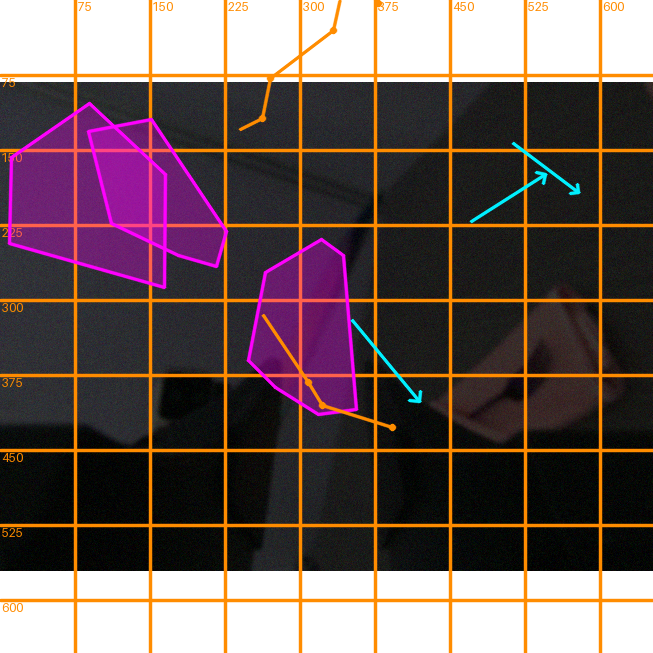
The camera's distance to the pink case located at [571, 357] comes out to 256 millimeters.
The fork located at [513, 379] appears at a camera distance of 309 millimeters.
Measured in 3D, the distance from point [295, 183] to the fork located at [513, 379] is 619 millimeters.
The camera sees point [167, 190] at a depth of 738 millimeters.
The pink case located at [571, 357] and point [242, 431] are 246 millimeters apart.
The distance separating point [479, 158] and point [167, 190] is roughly 548 millimeters.
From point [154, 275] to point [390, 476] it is 723 millimeters.
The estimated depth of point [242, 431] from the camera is 85 millimeters.
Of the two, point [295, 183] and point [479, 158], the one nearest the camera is point [479, 158].
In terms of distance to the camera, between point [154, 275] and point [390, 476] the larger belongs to point [154, 275].
